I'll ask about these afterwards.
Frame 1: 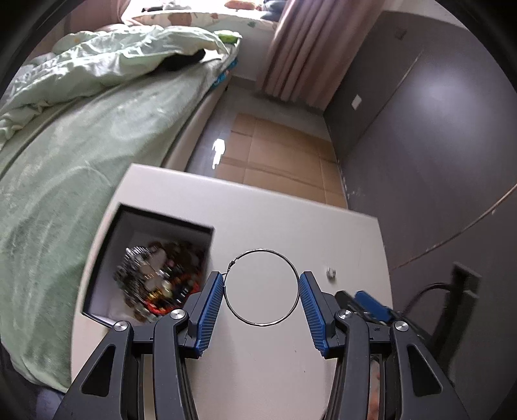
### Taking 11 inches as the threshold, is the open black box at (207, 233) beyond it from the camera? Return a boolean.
False

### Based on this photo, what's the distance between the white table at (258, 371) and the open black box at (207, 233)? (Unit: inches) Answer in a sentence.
The distance of the white table at (258, 371) from the open black box at (207, 233) is about 6.3 inches.

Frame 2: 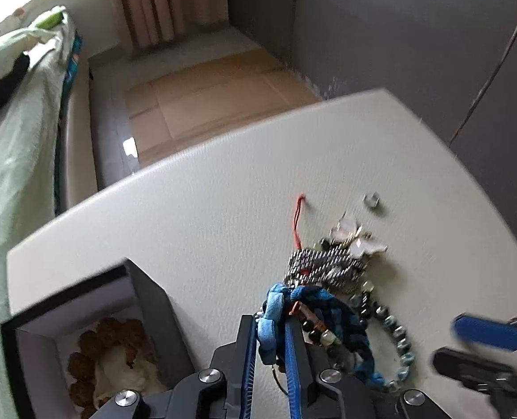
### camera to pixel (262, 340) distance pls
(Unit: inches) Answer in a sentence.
The camera sees pixel (262, 340) at a depth of 4.2 inches.

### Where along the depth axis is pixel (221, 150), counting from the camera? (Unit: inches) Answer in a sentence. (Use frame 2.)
From where the picture was taken, pixel (221, 150) is about 8.9 inches away.

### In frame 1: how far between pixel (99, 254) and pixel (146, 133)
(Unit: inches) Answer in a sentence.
A string stretched from pixel (99, 254) to pixel (146, 133) would measure 10.7 inches.

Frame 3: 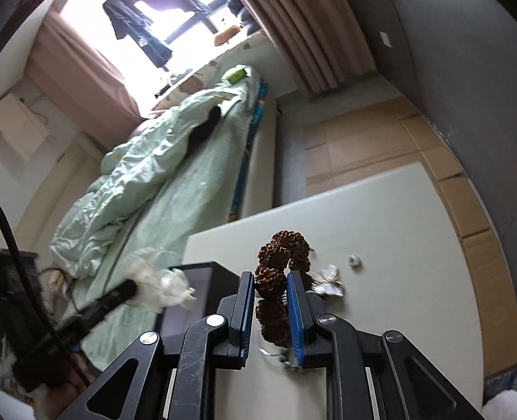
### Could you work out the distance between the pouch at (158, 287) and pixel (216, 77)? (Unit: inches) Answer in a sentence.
The estimated distance from pixel (216, 77) to the pouch at (158, 287) is 67.3 inches.

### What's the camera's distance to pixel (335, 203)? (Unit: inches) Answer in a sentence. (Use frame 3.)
The depth of pixel (335, 203) is 11.4 inches.

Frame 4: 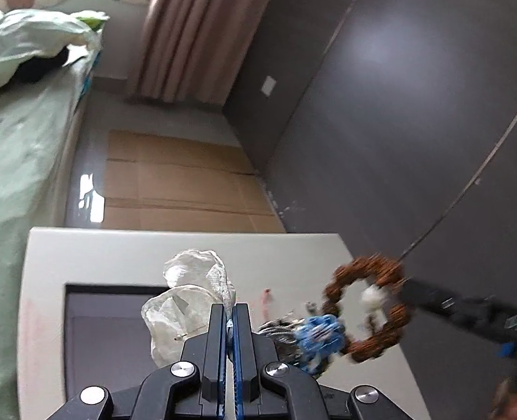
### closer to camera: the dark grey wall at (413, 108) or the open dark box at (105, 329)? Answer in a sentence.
Comparing the dark grey wall at (413, 108) and the open dark box at (105, 329), the smaller distance from the camera belongs to the open dark box.

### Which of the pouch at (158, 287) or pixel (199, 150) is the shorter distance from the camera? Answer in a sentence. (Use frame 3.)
Depth-wise, of the pouch at (158, 287) and pixel (199, 150), the nearer is the pouch at (158, 287).

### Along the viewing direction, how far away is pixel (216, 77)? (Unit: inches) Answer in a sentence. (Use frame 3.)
The range from the camera to pixel (216, 77) is 58.0 inches.

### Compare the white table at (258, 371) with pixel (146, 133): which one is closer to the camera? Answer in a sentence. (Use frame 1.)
Between the white table at (258, 371) and pixel (146, 133), the one that comes first in depth is the white table at (258, 371).

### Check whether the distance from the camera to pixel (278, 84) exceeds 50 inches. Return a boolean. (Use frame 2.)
False

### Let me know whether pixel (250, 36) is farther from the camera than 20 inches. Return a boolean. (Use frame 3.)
True

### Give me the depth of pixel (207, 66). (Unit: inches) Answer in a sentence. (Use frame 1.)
The distance between the lens and pixel (207, 66) is 21.2 inches.

